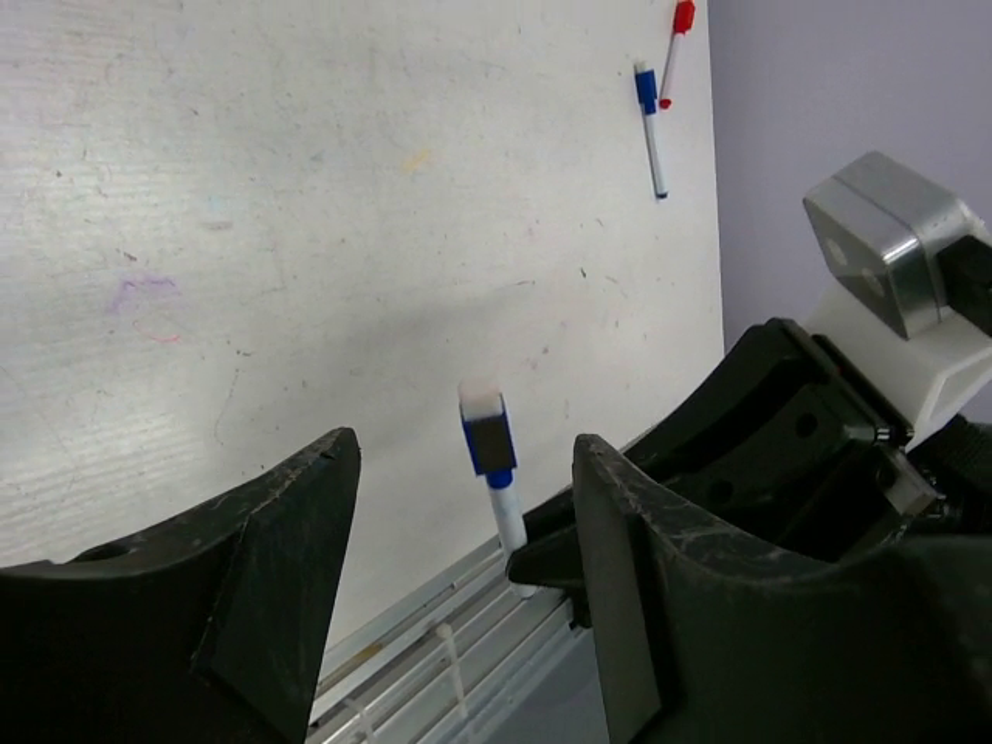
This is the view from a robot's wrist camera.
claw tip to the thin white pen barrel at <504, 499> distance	5 cm
